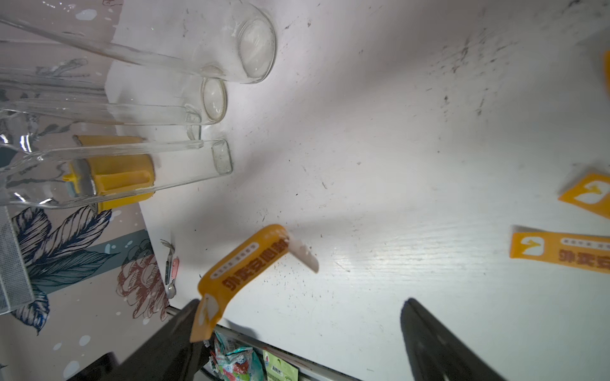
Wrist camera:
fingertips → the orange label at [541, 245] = 6.5 in
